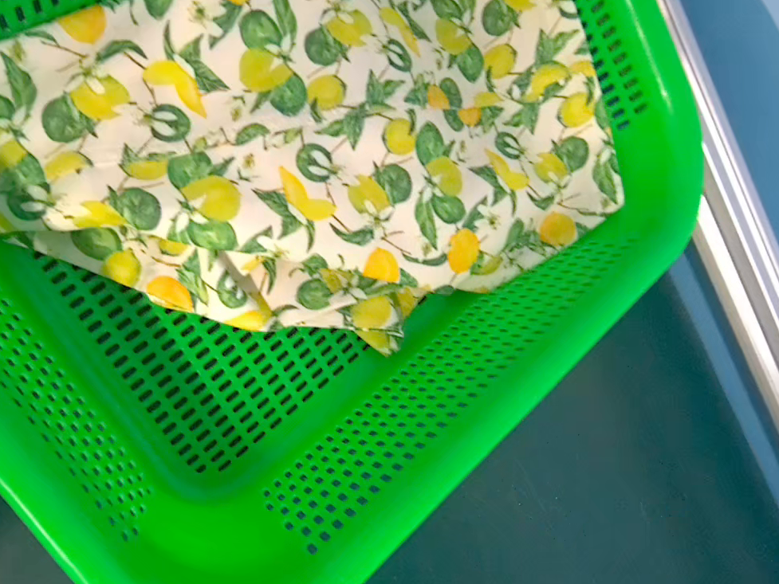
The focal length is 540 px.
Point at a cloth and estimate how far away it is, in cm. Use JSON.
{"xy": [308, 135], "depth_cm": 26.1}
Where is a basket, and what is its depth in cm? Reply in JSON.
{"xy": [218, 467], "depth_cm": 28.8}
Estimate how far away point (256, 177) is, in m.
0.26
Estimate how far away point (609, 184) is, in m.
0.32
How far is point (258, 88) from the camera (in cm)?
25.5
